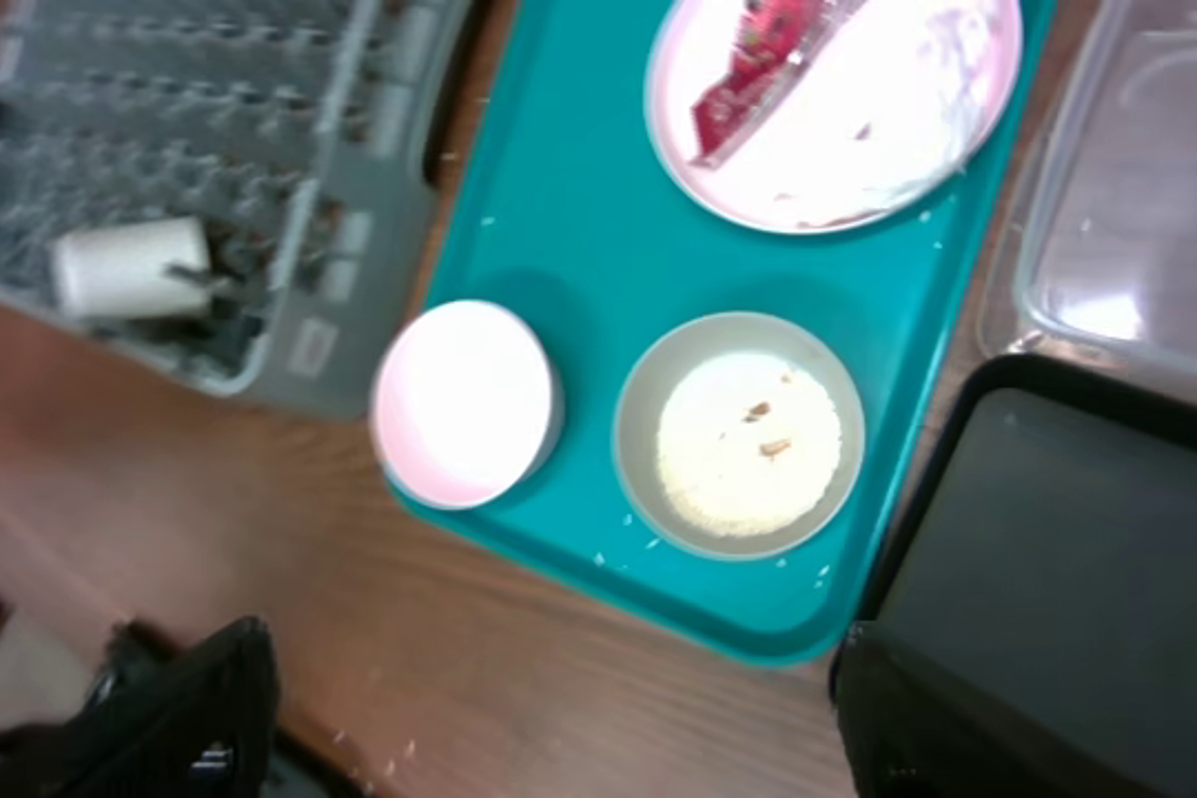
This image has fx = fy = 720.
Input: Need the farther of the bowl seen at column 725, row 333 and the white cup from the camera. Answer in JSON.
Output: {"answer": "white cup"}
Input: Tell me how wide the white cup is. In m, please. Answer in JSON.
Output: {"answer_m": 0.06}
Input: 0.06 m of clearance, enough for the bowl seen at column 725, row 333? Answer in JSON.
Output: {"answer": false}
